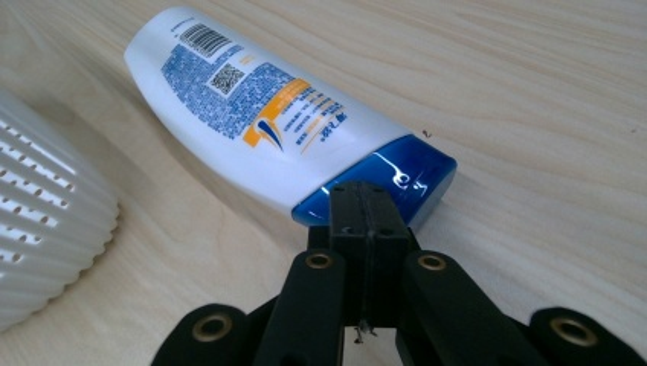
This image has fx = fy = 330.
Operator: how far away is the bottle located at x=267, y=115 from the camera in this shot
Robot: Roughly 13 cm.
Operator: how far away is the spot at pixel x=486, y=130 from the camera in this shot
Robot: Roughly 15 cm.
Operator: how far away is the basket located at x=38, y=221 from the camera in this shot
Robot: Roughly 12 cm.
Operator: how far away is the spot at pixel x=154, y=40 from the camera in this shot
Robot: Roughly 16 cm.
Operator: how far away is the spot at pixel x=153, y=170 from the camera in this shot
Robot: Roughly 17 cm.
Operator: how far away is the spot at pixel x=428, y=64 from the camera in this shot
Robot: Roughly 18 cm.
